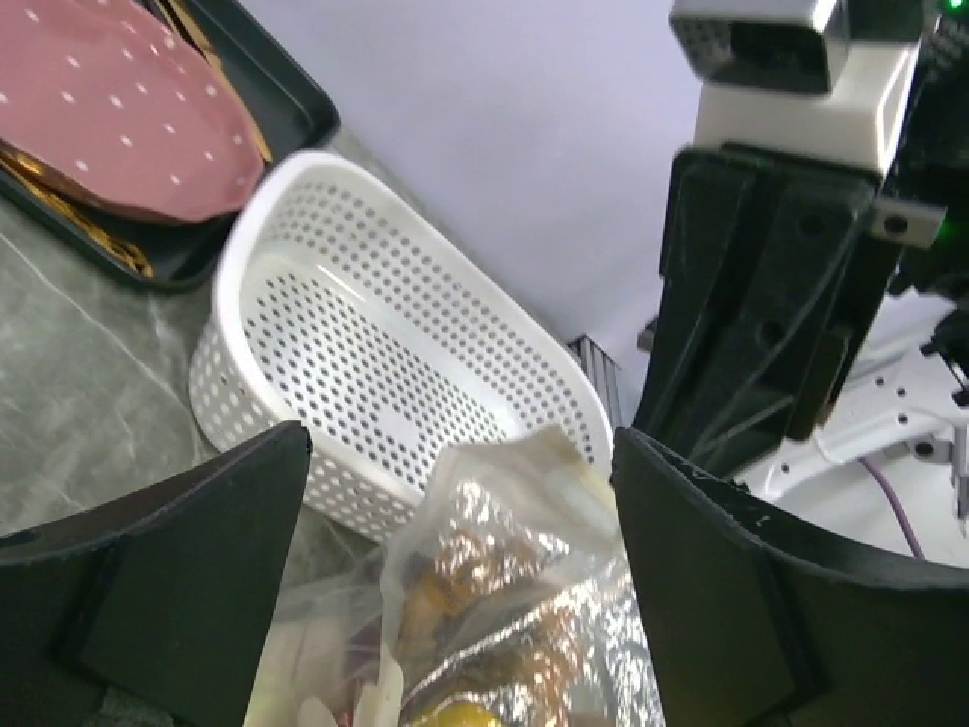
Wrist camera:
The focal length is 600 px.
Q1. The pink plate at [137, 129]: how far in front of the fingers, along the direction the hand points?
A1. Around 28.1cm

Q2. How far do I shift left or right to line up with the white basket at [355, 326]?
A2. 9.8cm left

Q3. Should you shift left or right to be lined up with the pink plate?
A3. Left

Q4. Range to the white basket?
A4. Around 47.1cm

